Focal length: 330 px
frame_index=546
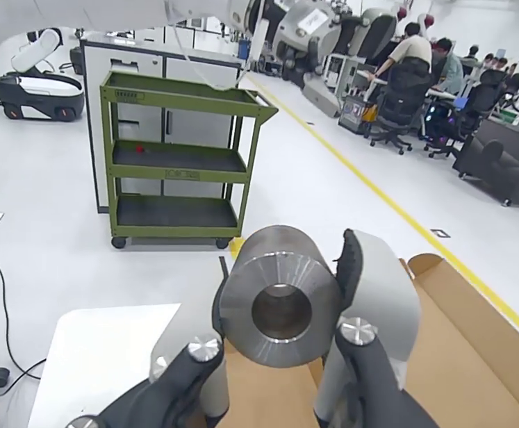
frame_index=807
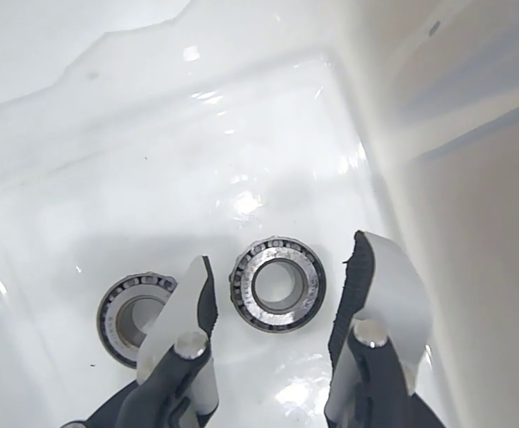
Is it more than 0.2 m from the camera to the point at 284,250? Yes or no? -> No
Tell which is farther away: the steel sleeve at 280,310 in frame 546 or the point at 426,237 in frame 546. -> The point at 426,237 in frame 546
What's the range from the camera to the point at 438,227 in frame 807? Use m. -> About 0.12 m
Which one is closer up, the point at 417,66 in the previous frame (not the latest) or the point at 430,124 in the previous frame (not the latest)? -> The point at 417,66 in the previous frame (not the latest)
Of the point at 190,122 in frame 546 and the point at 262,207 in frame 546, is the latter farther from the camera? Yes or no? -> Yes
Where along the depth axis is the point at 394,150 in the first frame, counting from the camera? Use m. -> About 3.55 m
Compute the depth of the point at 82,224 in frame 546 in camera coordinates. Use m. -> About 1.76 m
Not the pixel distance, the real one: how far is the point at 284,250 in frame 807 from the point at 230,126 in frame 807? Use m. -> About 0.06 m
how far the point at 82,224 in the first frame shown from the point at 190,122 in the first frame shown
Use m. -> About 0.77 m
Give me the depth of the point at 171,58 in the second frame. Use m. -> About 0.14 m
